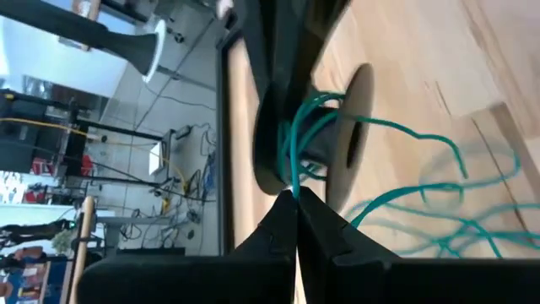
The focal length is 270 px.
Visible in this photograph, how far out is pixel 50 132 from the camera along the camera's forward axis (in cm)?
209.2

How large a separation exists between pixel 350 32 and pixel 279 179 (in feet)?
0.835

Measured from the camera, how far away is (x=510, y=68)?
0.622 ft

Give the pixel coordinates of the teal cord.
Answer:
[294,187]

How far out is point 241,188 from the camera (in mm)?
432

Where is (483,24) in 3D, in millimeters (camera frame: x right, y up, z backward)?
(162, 100, -207)

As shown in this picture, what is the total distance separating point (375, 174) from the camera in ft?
0.843

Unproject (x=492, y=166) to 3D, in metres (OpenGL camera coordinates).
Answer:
(0.153, -0.008, -0.188)

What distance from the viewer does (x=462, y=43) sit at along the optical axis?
216 mm

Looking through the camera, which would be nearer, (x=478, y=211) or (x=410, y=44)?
(x=478, y=211)

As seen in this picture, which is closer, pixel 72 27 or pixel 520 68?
pixel 520 68

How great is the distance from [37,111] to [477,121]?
2636 millimetres

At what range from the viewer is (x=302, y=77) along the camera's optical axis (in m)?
0.108

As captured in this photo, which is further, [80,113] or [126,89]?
[126,89]

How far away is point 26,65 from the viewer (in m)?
4.421

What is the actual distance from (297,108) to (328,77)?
9.12 inches

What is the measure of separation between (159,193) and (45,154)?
1.108 meters

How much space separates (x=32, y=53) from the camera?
433.2cm
